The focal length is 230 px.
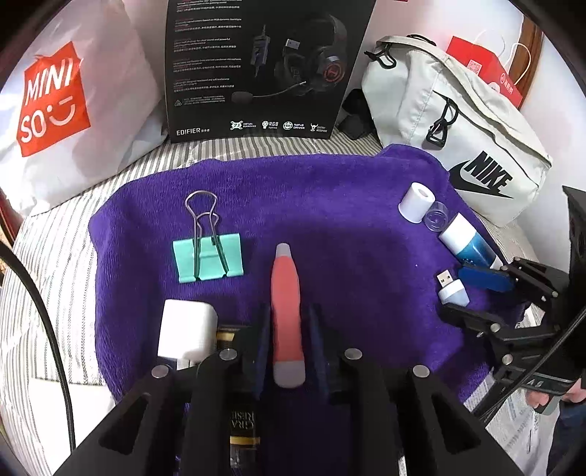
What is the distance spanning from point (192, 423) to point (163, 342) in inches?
2.12

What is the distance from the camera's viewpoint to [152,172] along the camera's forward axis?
19.0 centimetres

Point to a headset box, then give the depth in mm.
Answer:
(263, 66), 172 mm

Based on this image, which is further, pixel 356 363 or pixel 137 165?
pixel 137 165

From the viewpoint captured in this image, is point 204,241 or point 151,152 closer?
point 204,241

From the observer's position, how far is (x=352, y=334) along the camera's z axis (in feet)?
0.428

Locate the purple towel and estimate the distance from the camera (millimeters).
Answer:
(330,205), 190 millimeters

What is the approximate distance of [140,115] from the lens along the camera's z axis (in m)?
0.159

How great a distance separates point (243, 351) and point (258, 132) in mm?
249

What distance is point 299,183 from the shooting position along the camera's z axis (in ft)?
0.589

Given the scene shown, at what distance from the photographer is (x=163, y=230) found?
13.9cm

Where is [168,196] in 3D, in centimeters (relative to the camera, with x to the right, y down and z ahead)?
(-8.6, -4.2, 14.0)

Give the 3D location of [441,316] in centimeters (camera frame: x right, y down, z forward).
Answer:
(11.9, 4.9, 14.2)

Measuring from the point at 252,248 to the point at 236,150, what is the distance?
0.457ft

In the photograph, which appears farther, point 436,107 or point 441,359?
point 436,107

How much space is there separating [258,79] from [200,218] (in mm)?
166

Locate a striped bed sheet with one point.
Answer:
(54,256)

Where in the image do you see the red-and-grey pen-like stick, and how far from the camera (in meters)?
(287, 315), 0.116 meters

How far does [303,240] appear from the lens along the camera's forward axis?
164 millimetres

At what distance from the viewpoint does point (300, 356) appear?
106 millimetres

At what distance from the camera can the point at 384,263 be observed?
0.546 feet
